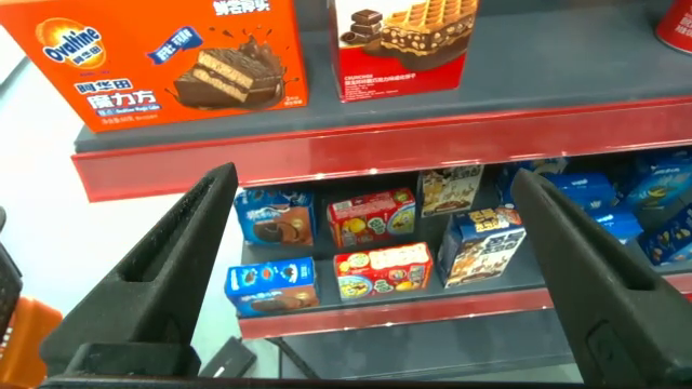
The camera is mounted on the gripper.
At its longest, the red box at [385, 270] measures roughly 14.7 centimetres.
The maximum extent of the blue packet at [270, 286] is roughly 13.4 centimetres.
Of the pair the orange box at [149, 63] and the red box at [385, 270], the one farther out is the red box.
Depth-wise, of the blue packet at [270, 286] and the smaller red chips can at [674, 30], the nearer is the smaller red chips can.
